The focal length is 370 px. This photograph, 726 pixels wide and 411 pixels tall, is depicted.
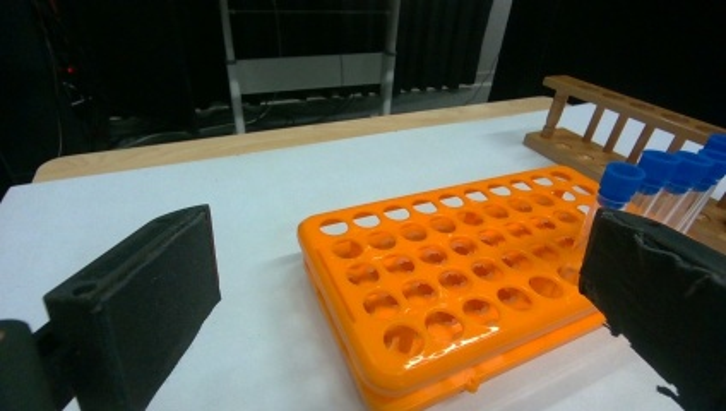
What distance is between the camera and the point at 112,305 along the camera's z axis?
0.056 metres

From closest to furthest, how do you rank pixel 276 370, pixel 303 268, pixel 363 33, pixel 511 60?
pixel 276 370
pixel 303 268
pixel 511 60
pixel 363 33

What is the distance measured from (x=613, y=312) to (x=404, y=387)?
10.2 centimetres

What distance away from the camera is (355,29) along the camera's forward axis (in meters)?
2.052

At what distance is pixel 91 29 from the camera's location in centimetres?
151.6

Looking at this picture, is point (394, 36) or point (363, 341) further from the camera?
point (394, 36)

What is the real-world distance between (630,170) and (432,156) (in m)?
0.263

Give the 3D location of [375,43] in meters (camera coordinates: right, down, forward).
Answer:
(0.075, -0.946, 2.159)

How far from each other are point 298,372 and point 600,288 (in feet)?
0.552

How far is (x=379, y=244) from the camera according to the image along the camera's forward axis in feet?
0.769

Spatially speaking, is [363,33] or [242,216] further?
[363,33]

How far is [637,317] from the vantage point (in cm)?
7.4

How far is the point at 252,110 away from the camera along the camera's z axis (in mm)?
2085

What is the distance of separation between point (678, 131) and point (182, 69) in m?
1.560

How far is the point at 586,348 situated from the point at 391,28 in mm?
1746

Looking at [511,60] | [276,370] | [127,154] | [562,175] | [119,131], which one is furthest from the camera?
[119,131]

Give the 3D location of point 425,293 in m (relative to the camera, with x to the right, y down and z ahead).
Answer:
(0.033, 0.047, 0.199)

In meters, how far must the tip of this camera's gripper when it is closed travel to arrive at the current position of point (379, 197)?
0.242

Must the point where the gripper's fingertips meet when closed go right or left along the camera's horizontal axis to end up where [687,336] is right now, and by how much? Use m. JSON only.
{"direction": "right", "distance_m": 0.046}

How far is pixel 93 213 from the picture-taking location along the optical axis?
1.018 feet

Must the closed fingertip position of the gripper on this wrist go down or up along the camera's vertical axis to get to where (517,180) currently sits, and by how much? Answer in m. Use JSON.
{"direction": "up", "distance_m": 0.028}

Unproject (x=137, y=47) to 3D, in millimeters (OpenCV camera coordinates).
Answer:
(-892, -631, 1461)

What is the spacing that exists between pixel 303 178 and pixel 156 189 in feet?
0.449

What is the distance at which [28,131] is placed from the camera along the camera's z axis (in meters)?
1.112

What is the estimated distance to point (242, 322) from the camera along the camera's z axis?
231 millimetres

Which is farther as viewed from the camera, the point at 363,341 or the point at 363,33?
the point at 363,33

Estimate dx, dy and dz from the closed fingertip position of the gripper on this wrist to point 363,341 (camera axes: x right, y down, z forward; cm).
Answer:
(-0.9, 5.4, 5.5)
